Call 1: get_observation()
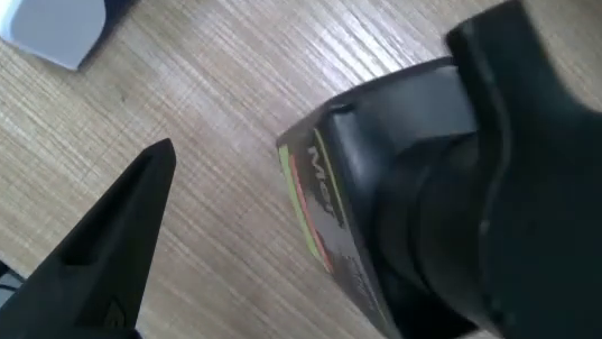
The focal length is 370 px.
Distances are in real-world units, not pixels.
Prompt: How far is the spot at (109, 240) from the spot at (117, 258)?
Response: 0.005 m.

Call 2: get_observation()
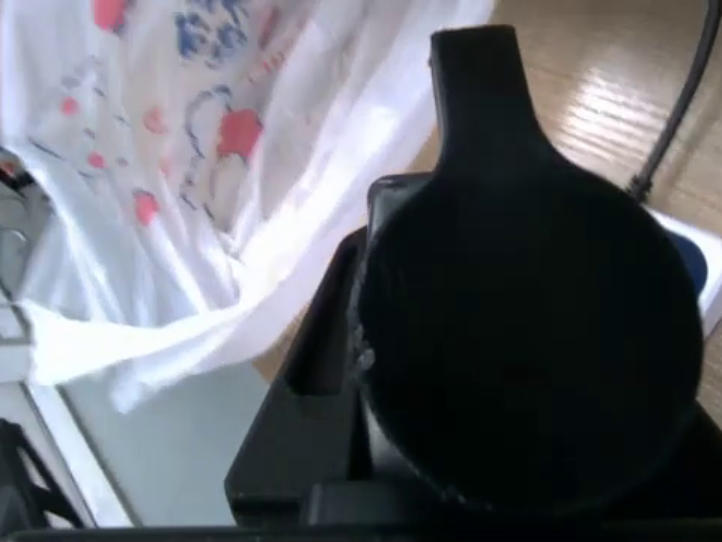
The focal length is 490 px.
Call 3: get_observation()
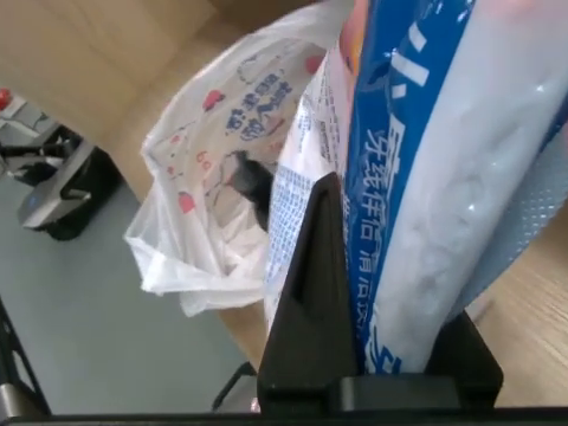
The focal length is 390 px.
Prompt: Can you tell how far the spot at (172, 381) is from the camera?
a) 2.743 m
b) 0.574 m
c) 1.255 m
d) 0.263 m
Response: c)

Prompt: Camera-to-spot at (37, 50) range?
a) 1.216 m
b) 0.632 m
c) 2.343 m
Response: b)

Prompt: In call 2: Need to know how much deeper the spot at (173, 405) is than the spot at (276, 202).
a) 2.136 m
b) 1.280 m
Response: b)

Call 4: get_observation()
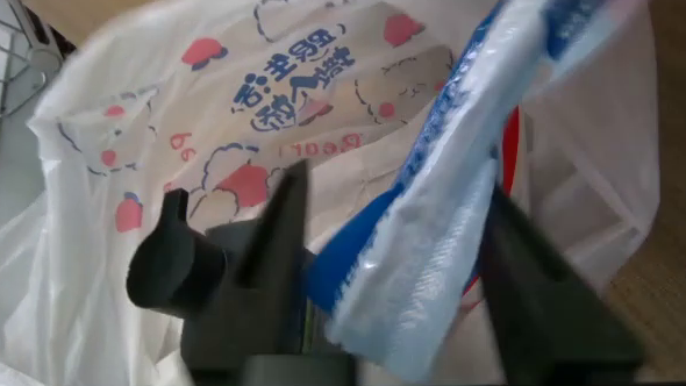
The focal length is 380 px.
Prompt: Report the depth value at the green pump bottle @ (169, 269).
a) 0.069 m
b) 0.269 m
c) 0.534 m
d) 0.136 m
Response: d)

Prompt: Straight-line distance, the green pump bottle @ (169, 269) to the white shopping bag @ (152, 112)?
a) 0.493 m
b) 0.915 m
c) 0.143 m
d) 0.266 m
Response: c)

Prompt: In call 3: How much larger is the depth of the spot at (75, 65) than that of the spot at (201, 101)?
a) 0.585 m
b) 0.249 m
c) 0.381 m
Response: b)

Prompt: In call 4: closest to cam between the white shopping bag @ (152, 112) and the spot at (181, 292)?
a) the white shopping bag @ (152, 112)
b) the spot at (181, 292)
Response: b)

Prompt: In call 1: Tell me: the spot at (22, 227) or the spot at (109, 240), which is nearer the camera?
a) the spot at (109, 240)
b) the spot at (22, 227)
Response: a)

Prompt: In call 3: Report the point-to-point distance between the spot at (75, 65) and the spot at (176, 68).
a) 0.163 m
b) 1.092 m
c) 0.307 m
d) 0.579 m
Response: a)

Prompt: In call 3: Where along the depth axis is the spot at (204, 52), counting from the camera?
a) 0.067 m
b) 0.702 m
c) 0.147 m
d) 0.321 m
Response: b)

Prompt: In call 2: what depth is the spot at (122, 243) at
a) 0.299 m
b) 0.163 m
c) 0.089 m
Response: a)

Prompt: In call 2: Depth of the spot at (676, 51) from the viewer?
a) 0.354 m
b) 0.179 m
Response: b)

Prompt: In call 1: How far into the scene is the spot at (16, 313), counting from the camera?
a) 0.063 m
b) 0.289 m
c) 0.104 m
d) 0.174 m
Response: a)

